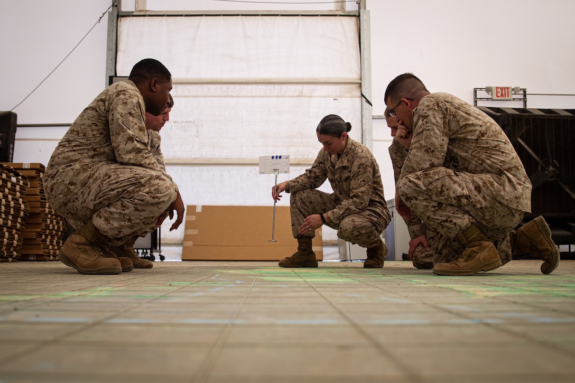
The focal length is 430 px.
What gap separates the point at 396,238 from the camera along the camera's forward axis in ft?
16.8

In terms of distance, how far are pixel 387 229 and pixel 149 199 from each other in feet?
12.4

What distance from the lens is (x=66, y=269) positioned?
2750mm

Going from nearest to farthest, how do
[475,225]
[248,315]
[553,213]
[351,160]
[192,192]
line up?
[248,315], [475,225], [351,160], [553,213], [192,192]

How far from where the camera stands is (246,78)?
6.25 m

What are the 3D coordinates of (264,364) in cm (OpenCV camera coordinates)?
(-3, 22, 55)

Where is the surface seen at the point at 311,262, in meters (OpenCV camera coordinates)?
(0.18, 0.54, 3.26)

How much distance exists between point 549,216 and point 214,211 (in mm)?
4034

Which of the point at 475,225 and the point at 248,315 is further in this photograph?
the point at 475,225

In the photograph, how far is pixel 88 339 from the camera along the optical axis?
674 mm

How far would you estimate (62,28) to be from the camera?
254 inches

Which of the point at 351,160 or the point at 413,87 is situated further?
the point at 351,160

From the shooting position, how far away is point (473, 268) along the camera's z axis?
1.99 m

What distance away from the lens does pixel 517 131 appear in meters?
4.19

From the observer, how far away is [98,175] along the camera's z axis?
2193 millimetres

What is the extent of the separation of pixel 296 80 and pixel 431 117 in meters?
4.33

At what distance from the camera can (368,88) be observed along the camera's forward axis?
6141 mm

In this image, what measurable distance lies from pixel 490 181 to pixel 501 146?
0.69 ft

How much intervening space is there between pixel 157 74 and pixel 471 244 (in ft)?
6.30

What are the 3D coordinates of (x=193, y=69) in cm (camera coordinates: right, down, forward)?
(-136, -177, 625)

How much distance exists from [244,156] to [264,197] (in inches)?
25.8

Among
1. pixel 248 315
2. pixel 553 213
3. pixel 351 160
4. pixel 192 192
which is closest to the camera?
pixel 248 315

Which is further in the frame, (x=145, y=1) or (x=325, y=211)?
(x=145, y=1)
